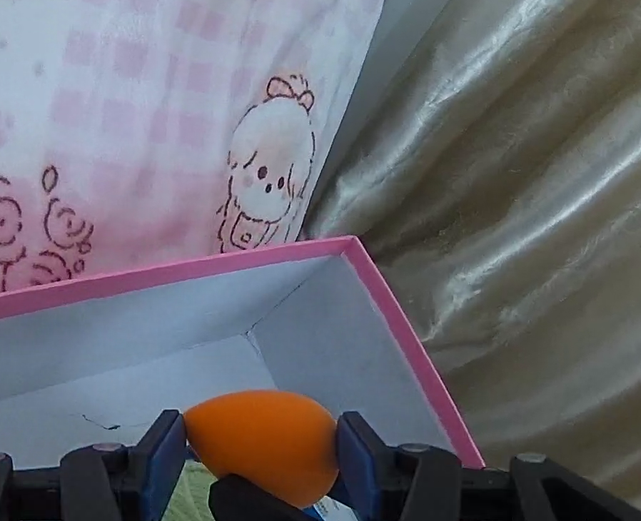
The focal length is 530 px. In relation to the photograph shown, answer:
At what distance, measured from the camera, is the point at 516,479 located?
0.285ft

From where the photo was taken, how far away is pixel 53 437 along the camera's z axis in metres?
0.229

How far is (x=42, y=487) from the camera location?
8.1 centimetres

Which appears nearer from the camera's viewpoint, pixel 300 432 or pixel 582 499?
pixel 582 499

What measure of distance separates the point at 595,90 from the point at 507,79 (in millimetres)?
91

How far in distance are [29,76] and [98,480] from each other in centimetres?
19.4

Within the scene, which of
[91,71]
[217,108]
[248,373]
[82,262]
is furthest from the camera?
[248,373]

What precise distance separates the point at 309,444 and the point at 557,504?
0.077 m

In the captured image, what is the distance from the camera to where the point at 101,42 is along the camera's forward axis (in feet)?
0.723

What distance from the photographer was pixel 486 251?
505 mm

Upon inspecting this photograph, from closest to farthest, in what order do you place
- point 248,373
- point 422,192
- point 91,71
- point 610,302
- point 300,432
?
point 300,432 < point 91,71 < point 248,373 < point 610,302 < point 422,192

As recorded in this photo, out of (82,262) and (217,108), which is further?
(217,108)

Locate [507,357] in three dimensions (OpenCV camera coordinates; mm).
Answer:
(209, 104, 562)

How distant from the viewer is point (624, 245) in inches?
18.75

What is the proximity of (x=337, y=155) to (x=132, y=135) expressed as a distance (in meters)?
0.321

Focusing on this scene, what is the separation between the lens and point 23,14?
18.8 cm

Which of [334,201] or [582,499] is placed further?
[334,201]

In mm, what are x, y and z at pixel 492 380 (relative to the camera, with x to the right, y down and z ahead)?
(194, 130, 566)

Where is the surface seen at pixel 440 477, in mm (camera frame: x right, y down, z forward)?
(23, 39, 90)

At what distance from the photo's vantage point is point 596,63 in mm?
455

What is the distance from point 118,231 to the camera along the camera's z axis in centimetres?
25.6

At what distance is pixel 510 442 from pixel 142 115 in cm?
50.2

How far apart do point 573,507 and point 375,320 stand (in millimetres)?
199
